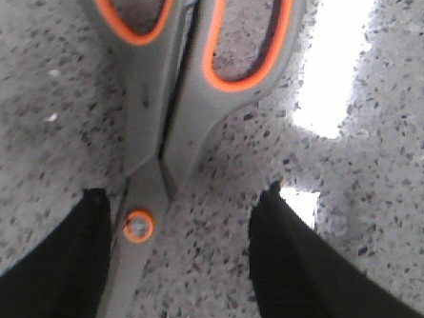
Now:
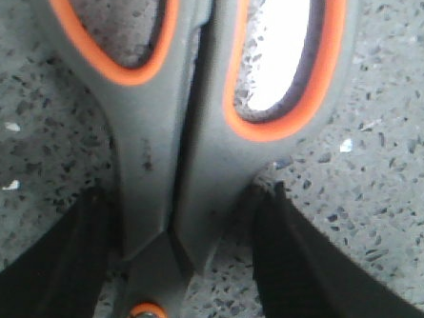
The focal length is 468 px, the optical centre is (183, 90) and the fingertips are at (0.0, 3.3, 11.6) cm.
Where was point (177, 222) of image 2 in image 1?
[164, 149]
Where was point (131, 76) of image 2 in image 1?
[139, 39]
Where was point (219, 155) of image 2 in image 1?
[197, 100]
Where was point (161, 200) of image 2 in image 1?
[153, 131]
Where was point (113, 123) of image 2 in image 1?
[125, 73]
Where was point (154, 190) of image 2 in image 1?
[149, 123]
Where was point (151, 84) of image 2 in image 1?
[152, 45]
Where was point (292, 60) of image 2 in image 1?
[258, 37]
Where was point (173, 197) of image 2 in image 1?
[163, 131]
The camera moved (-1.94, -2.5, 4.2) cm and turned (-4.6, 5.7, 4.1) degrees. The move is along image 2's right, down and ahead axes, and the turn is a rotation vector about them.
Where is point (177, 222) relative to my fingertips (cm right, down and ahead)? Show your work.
Match in image 1: (164, 149)
Lens distortion: small
Without the rotation = (164, 149) rotated by (4.6, -5.7, -4.1) degrees = (120, 114)
Disparity in y = 114 - 222 = -108 px
Pixels from centre = 114 - 90 = 24 px
Depth = (focal length * move down - pixels from centre * move ahead) / disparity = (468 * (-2.5) - 24 * 4.2) / (-108) = (-1170 - 100.8) / (-108) = -1270.8 / (-108) = 11.8 cm
Right of the camera = (x - centre x) * depth / focal length = (177 - 183) * 11.8 / 468 = -0.2 cm
Down from the camera = (y - centre y) * depth / focal length = (222 - 90) * 11.8 / 468 = 3.3 cm
From the fingertips = (right, down, depth) - fingertips = (-0.2, 3.3, 11.8) - (0.0, 3.3, 11.6) = (-0.2, 0.0, 0.2) cm
Between the fingers? yes
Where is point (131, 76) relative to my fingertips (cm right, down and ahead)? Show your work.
Match in image 1: (139, 39)
Lens distortion: small
Without the rotation = (139, 39) rotated by (4.6, -5.7, -4.1) degrees = (86, 5)
Disparity in y = 5 - 76 = -71 px
Pixels from centre = 5 - 90 = -85 px
Depth = (focal length * move down - pixels from centre * move ahead) / disparity = (468 * (-2.5) - (-85) * 4.2) / (-71) = (-1170 - (-357)) / (-71) = -813 / (-71) = 11.5 cm
Right of the camera = (x - centre x) * depth / focal length = (131 - 183) * 11.5 / 468 = -1.3 cm
Down from the camera = (y - centre y) * depth / focal length = (76 - 90) * 11.5 / 468 = -0.3 cm
From the fingertips = (right, down, depth) - fingertips = (-1.3, -0.3, 11.5) - (0.0, 3.3, 11.6) = (-1.3, -3.6, -0.1) cm
Between the fingers? no
